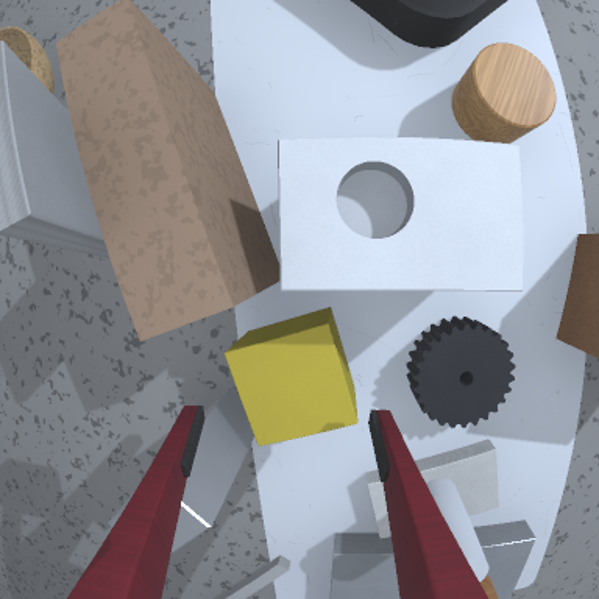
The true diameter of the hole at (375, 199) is 2.3 centimeters.
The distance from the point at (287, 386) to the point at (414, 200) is 9.0 centimeters.
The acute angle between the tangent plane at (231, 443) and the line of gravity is 0 degrees.
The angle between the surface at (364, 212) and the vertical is 90 degrees.
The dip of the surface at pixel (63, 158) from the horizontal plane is 74 degrees.
